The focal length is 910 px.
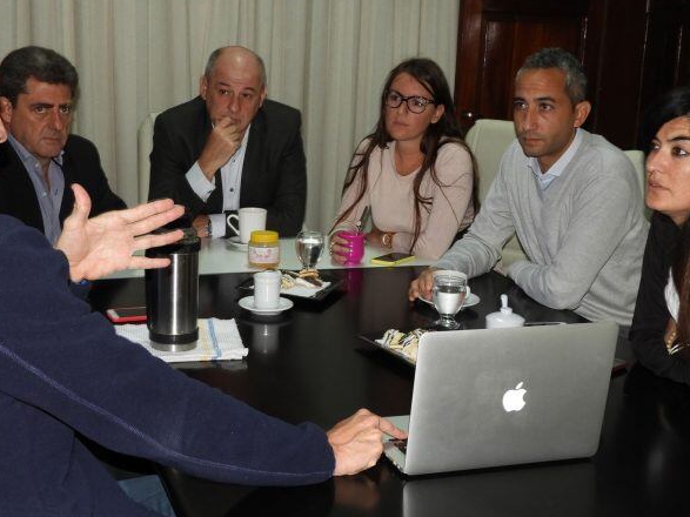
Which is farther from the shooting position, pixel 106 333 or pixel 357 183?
pixel 357 183

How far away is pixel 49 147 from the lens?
2.76 meters

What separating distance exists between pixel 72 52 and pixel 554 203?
89.2 inches

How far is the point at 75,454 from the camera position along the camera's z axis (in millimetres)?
1182

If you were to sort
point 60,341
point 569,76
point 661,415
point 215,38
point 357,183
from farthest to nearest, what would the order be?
point 215,38 > point 357,183 > point 569,76 > point 661,415 > point 60,341

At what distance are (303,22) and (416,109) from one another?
4.73ft

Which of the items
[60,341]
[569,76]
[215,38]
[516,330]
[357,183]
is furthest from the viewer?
[215,38]

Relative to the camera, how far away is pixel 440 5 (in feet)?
14.8

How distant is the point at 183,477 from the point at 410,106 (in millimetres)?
2019

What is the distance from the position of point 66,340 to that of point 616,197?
1.82 meters

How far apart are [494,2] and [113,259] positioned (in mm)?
3295

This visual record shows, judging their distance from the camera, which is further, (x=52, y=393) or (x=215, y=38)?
(x=215, y=38)

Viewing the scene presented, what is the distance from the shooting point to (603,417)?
57.0 inches

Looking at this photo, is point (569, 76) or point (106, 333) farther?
point (569, 76)

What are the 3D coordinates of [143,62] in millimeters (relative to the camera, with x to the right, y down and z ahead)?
(-890, -867, 4021)

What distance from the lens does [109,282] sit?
216cm

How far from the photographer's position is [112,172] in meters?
4.07

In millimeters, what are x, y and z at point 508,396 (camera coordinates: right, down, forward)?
(220, 186, 1237)

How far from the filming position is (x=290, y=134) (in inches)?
132

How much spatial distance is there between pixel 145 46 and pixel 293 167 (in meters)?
1.16

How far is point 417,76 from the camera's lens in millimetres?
3004

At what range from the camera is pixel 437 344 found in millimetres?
1171

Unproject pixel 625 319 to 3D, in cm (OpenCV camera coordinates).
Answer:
(79, 17, 258)
